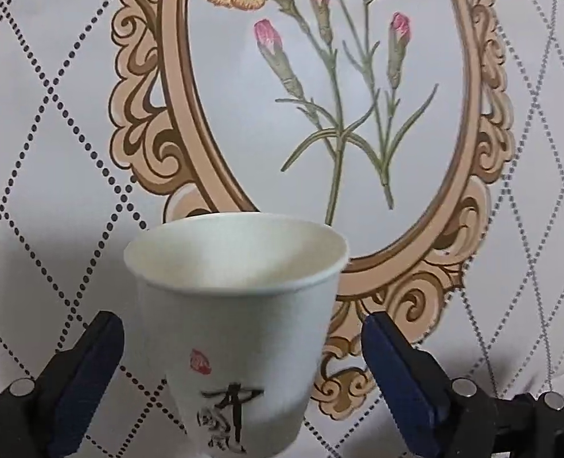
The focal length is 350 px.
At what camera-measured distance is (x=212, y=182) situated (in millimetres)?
149

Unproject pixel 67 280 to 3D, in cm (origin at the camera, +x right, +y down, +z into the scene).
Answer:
(-10.2, 2.6, 14.6)

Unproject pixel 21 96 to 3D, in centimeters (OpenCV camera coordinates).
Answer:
(-12.3, -6.4, 12.5)

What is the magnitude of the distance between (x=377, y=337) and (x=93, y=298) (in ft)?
0.42

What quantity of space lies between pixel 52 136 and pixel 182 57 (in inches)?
2.79

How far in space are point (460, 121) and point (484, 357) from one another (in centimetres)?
15.1

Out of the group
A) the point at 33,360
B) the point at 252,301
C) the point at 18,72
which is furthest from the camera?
the point at 33,360

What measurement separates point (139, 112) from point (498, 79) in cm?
19.5

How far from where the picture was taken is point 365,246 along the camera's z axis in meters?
0.17

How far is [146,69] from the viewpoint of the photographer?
0.442 ft

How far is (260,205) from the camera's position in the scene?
0.15 m

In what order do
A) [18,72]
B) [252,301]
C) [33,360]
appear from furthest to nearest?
[33,360] → [18,72] → [252,301]

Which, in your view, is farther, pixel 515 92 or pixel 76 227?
pixel 515 92

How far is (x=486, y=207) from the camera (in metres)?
0.17

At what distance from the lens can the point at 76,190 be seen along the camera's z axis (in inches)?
5.47

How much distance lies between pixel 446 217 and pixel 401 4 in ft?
0.37

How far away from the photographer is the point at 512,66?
6.46 inches

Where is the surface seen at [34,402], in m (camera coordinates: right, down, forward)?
(-0.055, 0.041, 0.059)

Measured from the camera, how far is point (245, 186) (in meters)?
0.15

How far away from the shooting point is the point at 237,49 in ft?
0.46

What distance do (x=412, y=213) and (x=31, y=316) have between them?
20.3cm

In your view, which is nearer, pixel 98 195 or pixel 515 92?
pixel 98 195

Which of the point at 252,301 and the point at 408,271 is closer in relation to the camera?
the point at 252,301
